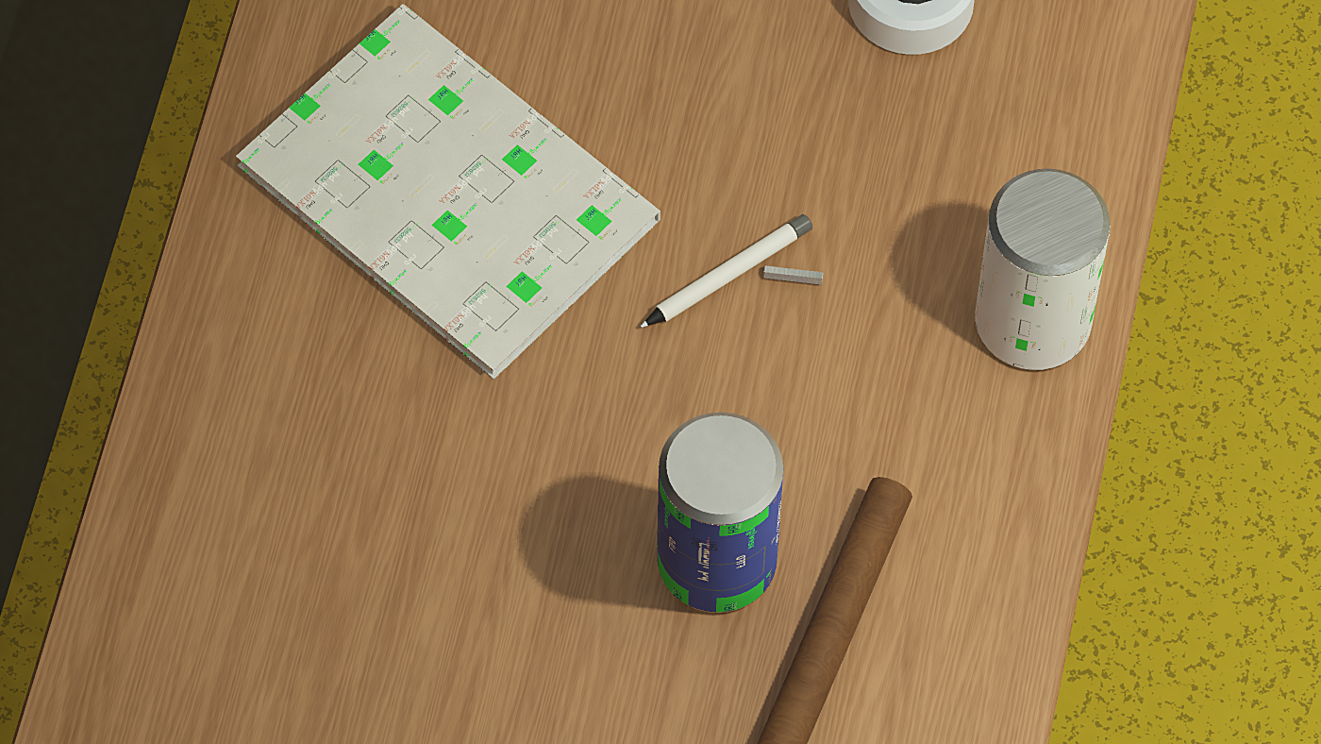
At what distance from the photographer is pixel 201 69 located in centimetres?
357.4

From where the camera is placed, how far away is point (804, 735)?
263.7 centimetres

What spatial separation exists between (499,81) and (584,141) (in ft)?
0.20

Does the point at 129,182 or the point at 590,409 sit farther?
the point at 129,182

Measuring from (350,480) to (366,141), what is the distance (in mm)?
210

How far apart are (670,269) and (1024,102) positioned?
0.763 feet

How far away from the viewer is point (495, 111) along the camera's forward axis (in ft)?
9.25

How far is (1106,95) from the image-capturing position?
2840mm

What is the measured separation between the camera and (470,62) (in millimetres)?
2833

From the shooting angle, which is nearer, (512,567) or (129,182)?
(512,567)

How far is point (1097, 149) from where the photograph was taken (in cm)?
282.4

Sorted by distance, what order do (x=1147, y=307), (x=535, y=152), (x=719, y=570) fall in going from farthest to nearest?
(x=1147, y=307) > (x=535, y=152) > (x=719, y=570)

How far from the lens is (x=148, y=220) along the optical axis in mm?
3517

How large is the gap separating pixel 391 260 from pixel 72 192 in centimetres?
61.5

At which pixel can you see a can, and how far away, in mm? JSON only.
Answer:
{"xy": [719, 512], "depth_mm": 2584}

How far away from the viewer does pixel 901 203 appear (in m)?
2.81

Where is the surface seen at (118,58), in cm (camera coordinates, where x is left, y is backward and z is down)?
(37.5, -339.6, -21.7)

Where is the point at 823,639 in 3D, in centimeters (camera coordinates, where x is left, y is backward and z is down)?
(-8.8, -265.6, 14.5)

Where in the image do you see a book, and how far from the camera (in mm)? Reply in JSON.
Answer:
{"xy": [448, 190], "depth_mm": 2795}
